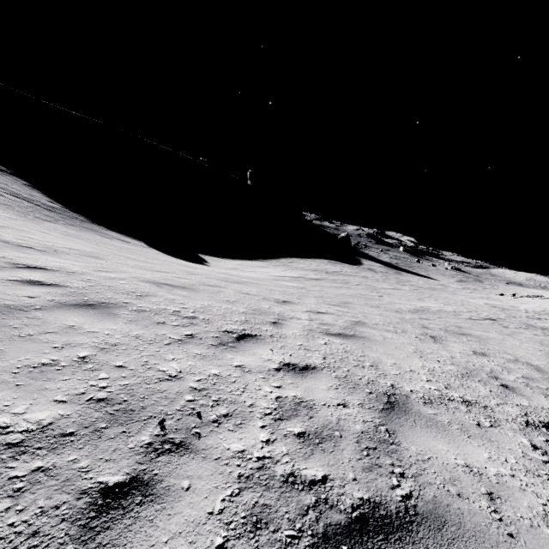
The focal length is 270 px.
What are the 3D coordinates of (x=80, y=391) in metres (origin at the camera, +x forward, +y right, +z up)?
(2.08, -1.47, -0.89)

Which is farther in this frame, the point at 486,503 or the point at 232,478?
the point at 486,503

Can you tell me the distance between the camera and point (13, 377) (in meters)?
2.04

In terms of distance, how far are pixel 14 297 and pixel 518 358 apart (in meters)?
10.4

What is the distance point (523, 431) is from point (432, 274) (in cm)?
6409

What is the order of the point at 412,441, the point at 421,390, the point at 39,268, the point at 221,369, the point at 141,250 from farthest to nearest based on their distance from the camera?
the point at 141,250
the point at 39,268
the point at 421,390
the point at 221,369
the point at 412,441

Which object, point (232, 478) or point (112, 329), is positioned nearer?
point (232, 478)

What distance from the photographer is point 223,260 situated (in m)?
29.9

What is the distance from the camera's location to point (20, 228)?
10.6 metres

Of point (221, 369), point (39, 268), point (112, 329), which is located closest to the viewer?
point (221, 369)

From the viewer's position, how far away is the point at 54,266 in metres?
5.46

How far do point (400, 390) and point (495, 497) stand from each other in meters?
1.49

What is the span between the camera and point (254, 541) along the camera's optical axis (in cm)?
135

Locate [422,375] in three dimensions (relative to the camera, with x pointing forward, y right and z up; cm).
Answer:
(430, 232, -158)

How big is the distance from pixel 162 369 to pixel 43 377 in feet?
2.94

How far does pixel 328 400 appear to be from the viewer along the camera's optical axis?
288 cm

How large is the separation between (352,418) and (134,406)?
1.94 m

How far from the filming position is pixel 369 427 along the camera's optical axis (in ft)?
8.38

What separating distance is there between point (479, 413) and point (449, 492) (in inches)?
76.1

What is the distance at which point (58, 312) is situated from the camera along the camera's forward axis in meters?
3.35

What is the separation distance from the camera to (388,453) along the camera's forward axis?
2.25 metres

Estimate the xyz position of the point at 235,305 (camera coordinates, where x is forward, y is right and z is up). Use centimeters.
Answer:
(605, -86, -69)

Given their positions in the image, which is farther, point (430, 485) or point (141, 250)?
point (141, 250)
